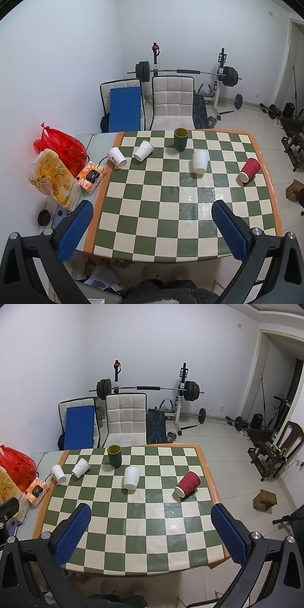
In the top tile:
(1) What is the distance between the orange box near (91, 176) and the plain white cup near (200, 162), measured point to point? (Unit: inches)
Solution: roughly 19.3 inches
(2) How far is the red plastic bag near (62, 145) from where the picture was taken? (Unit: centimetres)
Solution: Maybe 60.3 centimetres.
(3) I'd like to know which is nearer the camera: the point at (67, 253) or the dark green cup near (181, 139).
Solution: Pretty sure it's the point at (67, 253).
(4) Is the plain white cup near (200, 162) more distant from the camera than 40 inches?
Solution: nope
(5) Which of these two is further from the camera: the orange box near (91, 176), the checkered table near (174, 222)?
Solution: The orange box is farther.
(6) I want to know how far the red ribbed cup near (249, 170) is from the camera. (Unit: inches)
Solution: It's about 21.7 inches away.
